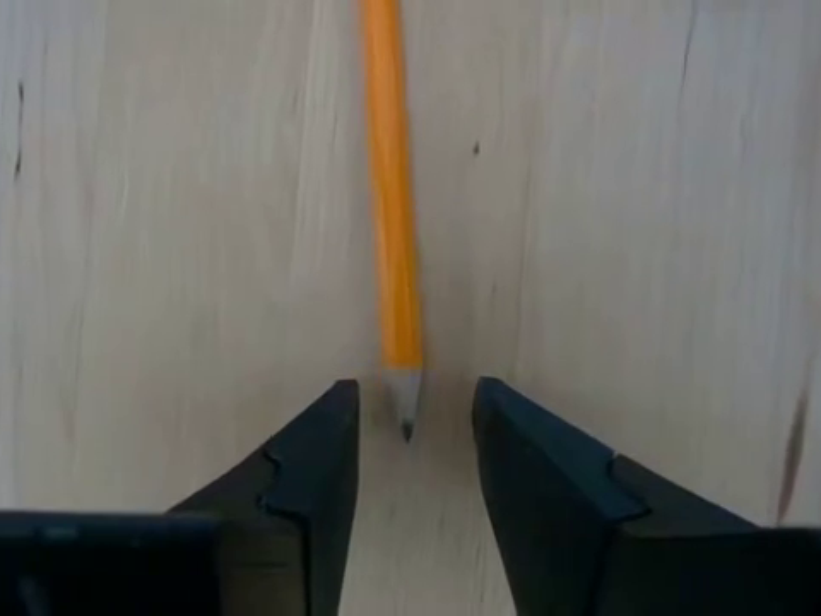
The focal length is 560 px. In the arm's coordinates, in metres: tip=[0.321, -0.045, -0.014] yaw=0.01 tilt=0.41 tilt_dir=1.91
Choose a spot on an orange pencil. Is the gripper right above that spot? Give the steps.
Orange pencil: pixel (382, 33)
Going straight down, the gripper lands at: (410, 409)
Offset right in the picture ≈ -0.005 m
Offset up in the picture ≈ 0.074 m
Picture right, in the arm's axes = (cos(yaw), sin(yaw)) = (cos(0.01), sin(0.01)) = (1.000, 0.010)
Picture up, in the arm's axes = (-sin(yaw), cos(yaw)) = (-0.010, 1.000)
Move = offset right × picture right + offset up × picture up = -0.005 × (1.000, 0.010) + 0.074 × (-0.010, 1.000) = (-0.006, 0.074) m
Target = tip + move = (0.321, -0.045) + (-0.006, 0.074) = (0.315, 0.029) m
Distance to move = √((-0.006)² + 0.074²) = 0.074 m
Lined up (within 0.02 m)? 0.074 ≥ 0.02, so no
